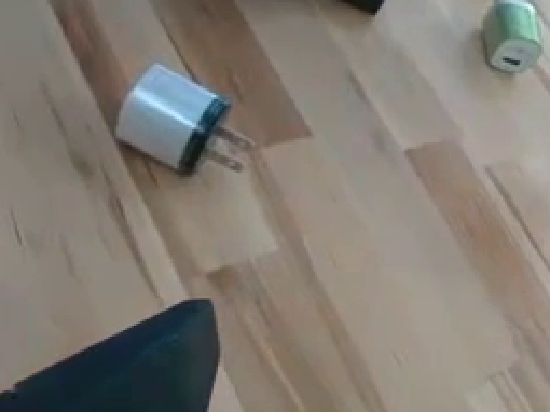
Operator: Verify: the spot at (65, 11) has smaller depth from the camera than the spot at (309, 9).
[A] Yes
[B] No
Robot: A
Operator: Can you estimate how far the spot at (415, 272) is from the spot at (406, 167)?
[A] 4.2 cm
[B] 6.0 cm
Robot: B
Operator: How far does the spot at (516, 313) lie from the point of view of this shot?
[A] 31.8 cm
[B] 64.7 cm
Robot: A
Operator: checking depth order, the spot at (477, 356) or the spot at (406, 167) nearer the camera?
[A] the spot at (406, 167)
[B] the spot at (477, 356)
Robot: B
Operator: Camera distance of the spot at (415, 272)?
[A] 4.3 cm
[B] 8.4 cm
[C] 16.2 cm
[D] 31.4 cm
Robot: D
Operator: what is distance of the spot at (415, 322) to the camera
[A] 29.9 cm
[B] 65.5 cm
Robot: A
